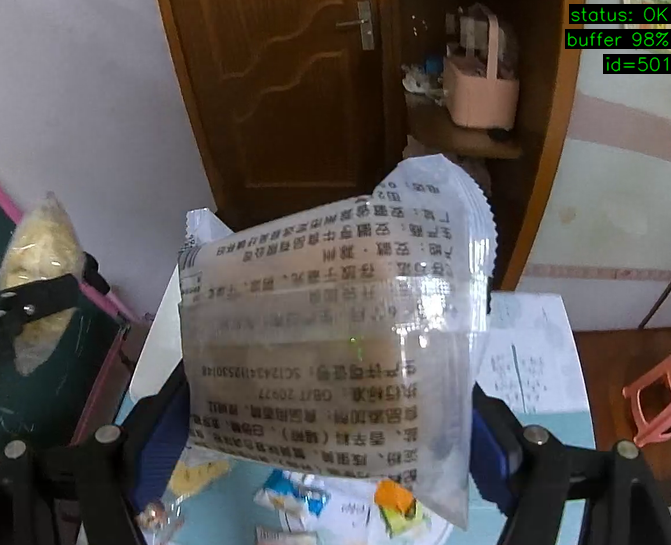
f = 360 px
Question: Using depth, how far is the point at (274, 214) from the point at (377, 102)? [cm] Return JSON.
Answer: {"estimate_cm": 77.1}

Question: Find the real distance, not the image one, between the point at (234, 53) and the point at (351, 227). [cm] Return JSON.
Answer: {"estimate_cm": 143.6}

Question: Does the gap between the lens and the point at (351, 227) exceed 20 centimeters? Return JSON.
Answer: {"estimate": false}

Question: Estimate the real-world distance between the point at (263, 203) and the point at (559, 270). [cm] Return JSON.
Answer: {"estimate_cm": 134.5}

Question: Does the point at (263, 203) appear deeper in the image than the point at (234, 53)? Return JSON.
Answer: {"estimate": true}

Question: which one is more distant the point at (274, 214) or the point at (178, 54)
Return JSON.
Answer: {"estimate": "point at (274, 214)"}

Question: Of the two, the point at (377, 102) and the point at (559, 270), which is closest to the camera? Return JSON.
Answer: {"estimate": "point at (559, 270)"}

